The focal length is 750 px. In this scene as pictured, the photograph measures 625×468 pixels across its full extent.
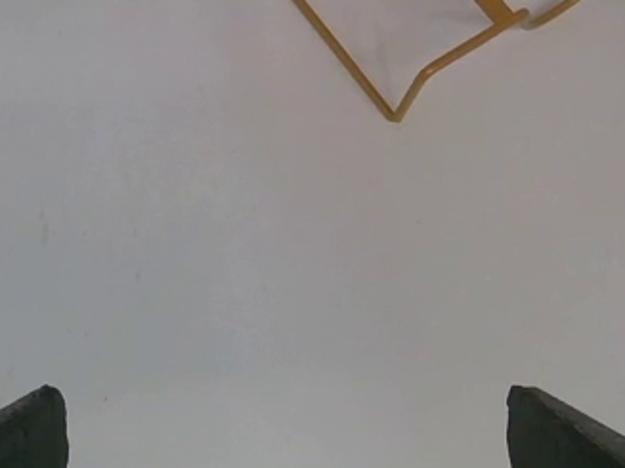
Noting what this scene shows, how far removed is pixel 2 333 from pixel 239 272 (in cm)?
11.1

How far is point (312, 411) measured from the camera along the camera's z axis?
33.7cm

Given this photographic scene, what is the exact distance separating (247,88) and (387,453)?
0.642 ft

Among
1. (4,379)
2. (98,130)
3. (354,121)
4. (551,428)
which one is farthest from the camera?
(354,121)

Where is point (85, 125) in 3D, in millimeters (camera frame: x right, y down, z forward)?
(-112, -53, 369)

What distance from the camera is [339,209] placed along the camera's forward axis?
1.231 ft

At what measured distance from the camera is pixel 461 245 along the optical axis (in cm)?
37.9

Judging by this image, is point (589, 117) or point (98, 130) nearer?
point (98, 130)

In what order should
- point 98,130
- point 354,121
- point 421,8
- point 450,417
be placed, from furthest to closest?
point 421,8, point 354,121, point 98,130, point 450,417

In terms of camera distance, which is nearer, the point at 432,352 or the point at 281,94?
the point at 432,352

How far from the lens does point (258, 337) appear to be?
13.59 inches

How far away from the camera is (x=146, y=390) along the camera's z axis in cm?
32.8

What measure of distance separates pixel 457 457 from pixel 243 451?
0.328 feet

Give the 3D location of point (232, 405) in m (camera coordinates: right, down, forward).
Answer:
(-0.036, 0.078, 0.332)

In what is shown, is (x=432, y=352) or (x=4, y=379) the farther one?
(x=432, y=352)

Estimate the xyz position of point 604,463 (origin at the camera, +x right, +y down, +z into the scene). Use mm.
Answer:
(41, 32, 101)

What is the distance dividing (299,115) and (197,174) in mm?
62

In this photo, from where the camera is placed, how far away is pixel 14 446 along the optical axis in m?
0.116

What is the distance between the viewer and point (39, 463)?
12.8 centimetres

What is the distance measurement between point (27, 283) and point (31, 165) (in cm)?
5.9

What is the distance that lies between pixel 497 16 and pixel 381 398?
0.632ft

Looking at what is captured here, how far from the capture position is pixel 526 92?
0.418 metres

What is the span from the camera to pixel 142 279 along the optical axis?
0.346 m
